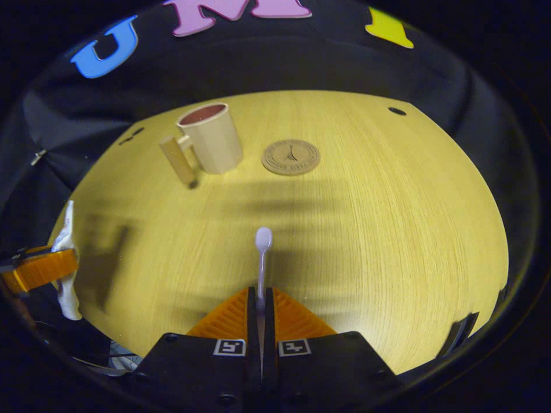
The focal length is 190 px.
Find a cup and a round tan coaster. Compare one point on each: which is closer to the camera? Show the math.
Cup: at (207, 128), depth ≈ 20.8 cm
Round tan coaster: at (291, 156), depth ≈ 26.5 cm
Comparison: 20.8 < 26.5
Closer: cup
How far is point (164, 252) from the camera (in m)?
0.22
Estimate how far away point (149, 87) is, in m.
0.42
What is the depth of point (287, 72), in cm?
38.7
